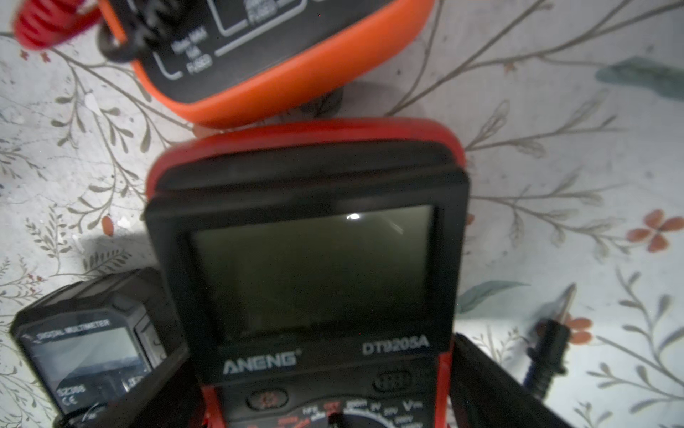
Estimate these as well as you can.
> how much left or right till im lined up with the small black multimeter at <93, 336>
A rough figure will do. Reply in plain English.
About 10cm to the left.
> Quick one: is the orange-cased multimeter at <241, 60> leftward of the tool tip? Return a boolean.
True
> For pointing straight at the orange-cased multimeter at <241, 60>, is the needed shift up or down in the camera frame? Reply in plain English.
Looks like up.
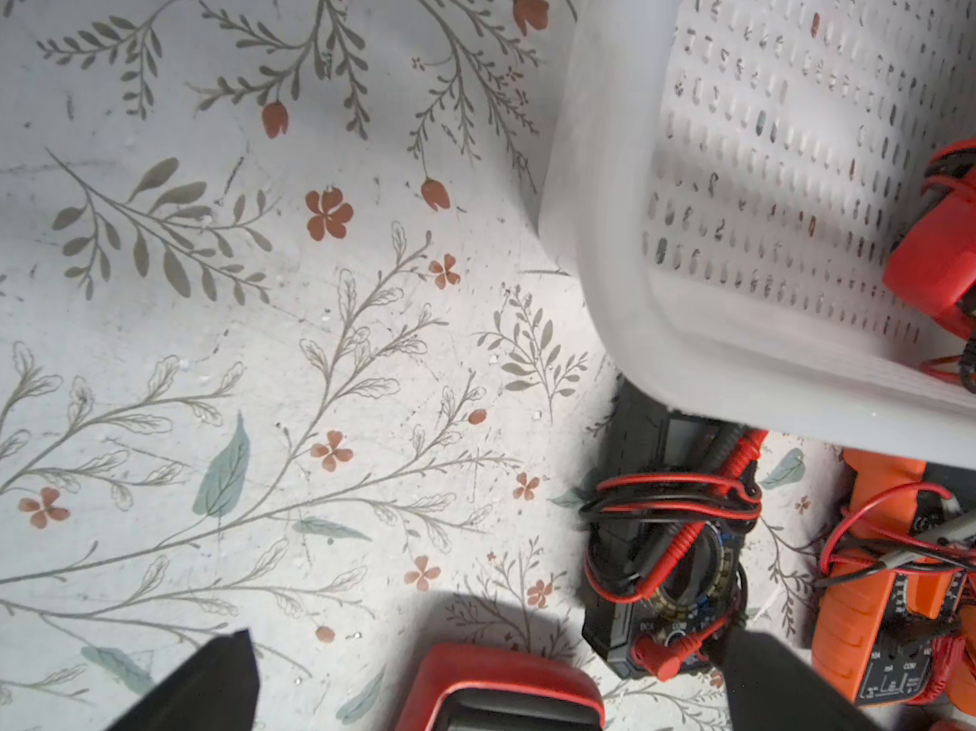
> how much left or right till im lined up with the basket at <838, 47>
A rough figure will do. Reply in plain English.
About 17cm to the right.
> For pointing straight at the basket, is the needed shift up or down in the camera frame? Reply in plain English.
Looks like up.
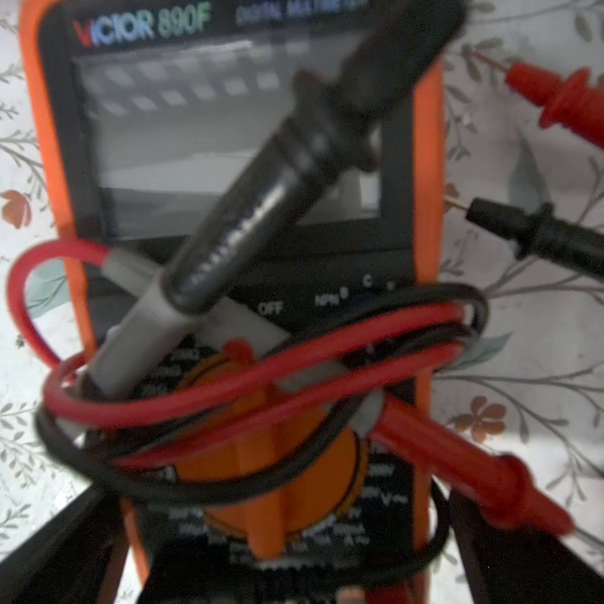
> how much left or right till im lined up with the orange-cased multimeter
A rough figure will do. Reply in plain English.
About 3cm to the left.
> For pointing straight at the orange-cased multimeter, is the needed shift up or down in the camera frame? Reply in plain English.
Looks like up.
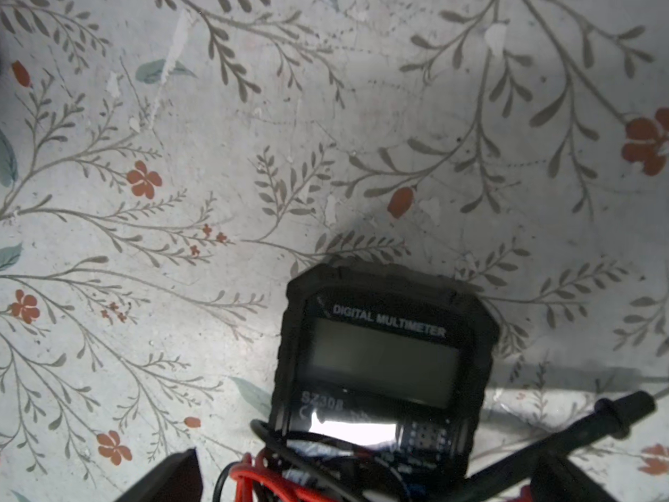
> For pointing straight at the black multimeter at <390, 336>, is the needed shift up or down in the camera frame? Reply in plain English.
Looks like up.
